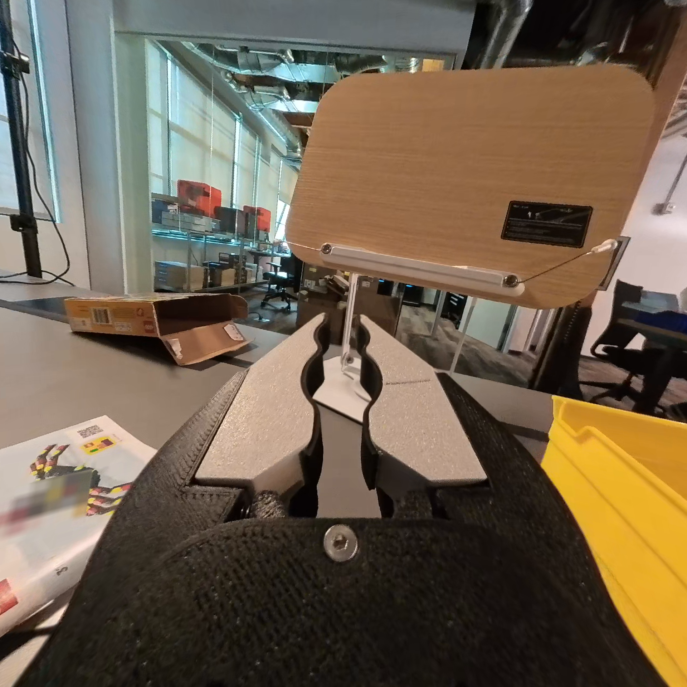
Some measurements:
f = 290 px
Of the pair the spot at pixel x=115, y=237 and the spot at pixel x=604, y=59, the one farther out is the spot at pixel x=115, y=237.
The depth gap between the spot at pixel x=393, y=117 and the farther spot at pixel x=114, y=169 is 2.32 meters.
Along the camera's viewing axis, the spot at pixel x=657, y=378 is 1.69 meters out.
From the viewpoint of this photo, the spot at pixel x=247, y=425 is 0.08 meters away.
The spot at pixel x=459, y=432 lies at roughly 0.08 meters from the camera.
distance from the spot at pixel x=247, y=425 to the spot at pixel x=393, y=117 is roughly 0.39 meters
